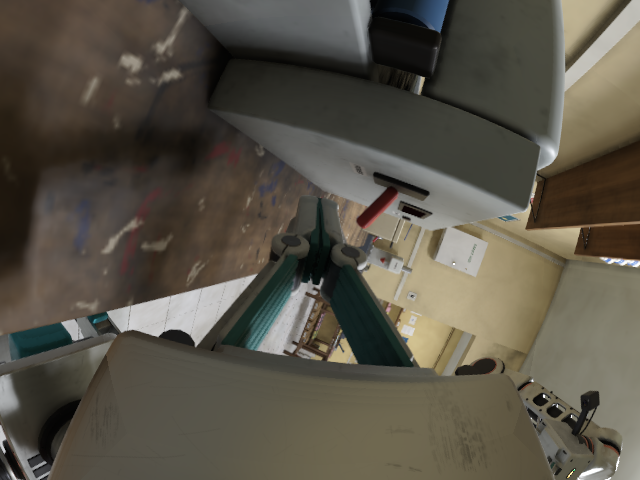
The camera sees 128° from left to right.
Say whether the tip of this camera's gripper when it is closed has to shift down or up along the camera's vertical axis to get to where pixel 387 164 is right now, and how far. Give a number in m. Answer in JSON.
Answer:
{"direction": "up", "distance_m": 0.033}

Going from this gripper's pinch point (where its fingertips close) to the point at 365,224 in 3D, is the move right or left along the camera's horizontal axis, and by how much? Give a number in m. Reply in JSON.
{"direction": "right", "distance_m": 0.033}

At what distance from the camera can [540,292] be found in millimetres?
2427

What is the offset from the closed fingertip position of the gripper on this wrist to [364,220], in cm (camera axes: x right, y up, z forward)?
(3.3, 0.4, 1.8)

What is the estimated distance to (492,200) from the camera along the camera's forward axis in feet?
0.43

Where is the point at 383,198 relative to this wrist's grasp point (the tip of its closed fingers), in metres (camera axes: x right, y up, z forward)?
(0.045, 0.019, 0.015)

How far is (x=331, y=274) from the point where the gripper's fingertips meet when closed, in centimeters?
5.2

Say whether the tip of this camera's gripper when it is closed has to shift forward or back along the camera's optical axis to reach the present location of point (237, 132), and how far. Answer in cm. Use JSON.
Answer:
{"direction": "forward", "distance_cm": 3.5}

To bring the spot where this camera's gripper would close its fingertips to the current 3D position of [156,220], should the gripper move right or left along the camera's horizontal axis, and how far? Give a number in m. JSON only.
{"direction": "left", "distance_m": 0.101}

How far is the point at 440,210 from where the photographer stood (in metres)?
0.23

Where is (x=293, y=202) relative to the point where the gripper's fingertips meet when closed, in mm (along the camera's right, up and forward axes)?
(-33, 42, 213)

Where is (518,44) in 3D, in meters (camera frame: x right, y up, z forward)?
(0.121, 0.119, 0.115)

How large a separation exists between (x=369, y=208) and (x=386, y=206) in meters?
0.01

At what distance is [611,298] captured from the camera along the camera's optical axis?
1.45 m

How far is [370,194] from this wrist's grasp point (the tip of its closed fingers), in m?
0.15

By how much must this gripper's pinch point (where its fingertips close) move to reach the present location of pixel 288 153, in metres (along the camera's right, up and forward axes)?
(-0.024, 0.066, 0.066)

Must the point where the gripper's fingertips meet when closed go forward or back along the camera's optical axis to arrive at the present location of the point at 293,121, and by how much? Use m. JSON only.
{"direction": "back", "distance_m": 0.025}

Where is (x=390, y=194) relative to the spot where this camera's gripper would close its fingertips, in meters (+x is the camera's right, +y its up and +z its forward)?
(0.050, 0.021, 0.014)

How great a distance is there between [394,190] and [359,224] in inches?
1.31
